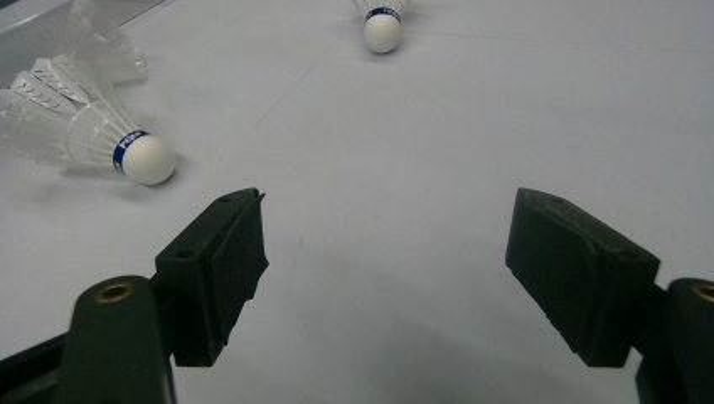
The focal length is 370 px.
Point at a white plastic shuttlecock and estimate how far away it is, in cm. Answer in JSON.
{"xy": [78, 132], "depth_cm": 18.4}
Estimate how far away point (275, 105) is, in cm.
23.4
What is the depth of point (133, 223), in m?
0.181
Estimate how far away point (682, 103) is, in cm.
19.0
